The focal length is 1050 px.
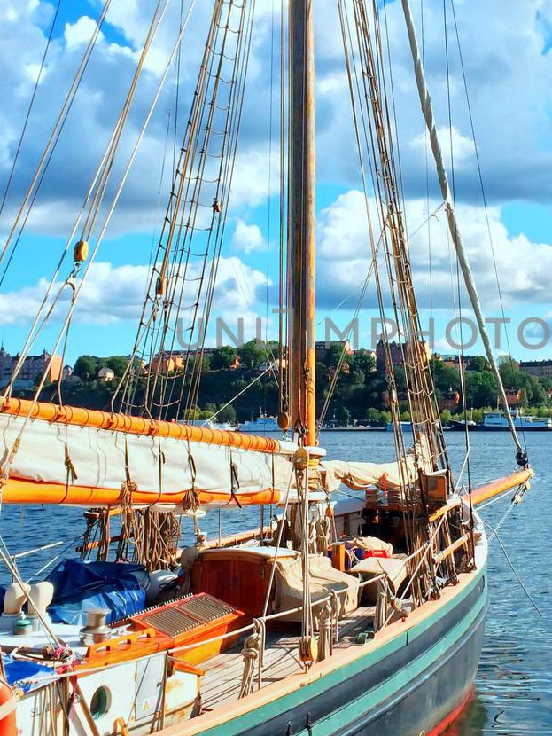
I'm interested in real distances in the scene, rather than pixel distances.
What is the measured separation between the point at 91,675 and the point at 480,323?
13.2 meters

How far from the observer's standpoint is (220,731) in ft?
32.4

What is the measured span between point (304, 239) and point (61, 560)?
6100 millimetres

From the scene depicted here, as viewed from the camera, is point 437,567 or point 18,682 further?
point 437,567

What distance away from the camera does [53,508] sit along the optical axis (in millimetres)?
55393

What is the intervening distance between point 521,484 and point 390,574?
396 inches

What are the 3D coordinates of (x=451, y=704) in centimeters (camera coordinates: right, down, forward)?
(263, 502, 1577)

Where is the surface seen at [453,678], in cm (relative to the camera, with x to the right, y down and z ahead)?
(264, 460, 1564)

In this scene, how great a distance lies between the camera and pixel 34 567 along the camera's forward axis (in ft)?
108

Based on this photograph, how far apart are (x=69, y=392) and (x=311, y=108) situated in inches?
1907

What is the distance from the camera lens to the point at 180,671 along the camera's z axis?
1051cm

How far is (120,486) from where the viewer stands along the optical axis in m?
14.2

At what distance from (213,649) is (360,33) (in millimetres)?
11376

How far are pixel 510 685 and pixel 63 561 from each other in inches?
329

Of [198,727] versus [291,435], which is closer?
[198,727]

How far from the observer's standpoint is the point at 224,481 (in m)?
15.9

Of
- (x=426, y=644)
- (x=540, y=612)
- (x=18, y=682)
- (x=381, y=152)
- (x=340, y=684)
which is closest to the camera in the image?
(x=18, y=682)

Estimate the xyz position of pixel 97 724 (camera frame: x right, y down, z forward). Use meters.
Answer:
(-1.55, 3.12, 9.57)

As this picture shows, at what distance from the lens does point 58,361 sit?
14.1m

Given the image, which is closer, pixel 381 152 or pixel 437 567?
pixel 437 567

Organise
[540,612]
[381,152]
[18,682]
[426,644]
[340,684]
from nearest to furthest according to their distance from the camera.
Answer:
[18,682]
[340,684]
[426,644]
[381,152]
[540,612]

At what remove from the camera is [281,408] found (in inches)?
656

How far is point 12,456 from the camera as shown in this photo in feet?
41.0
